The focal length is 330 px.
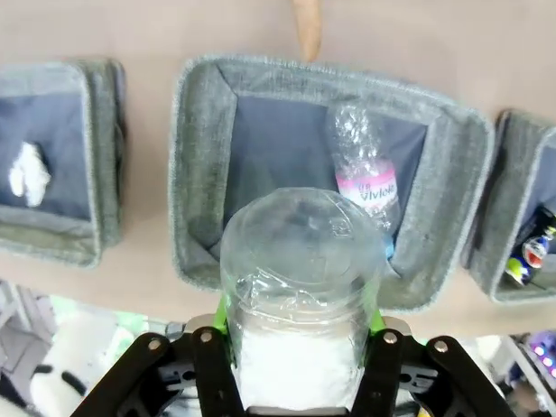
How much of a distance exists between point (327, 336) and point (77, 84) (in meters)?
0.36

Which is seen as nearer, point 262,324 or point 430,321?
point 262,324

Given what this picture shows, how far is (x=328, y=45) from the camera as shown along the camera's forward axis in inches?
11.88

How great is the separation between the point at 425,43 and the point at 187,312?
17.69 inches

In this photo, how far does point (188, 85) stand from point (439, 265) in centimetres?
30.7

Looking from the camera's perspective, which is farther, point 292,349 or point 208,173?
point 208,173

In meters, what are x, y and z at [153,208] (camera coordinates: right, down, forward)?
(-0.147, -0.001, 0.369)

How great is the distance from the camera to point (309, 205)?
11.4cm

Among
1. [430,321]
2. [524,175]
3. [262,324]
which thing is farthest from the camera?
[430,321]

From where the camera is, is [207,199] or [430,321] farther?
[430,321]

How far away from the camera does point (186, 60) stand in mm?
308

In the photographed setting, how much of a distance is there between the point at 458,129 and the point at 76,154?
1.425ft

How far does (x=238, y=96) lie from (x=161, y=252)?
8.40 inches

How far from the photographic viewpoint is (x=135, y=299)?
422 mm

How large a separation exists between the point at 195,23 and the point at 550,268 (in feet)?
1.98

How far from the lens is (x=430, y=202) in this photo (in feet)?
1.15

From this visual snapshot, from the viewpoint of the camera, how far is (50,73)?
11.19 inches

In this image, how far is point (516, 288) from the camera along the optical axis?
0.35 m

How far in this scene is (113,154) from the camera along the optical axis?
316 millimetres

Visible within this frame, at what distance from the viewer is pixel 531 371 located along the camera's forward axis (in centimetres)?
134.7

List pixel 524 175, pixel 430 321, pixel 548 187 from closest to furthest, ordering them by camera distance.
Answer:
pixel 524 175
pixel 548 187
pixel 430 321

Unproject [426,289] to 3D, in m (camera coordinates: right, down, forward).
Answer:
(0.166, 0.090, 0.335)

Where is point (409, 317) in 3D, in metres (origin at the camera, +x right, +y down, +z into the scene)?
(0.190, 0.157, 0.432)
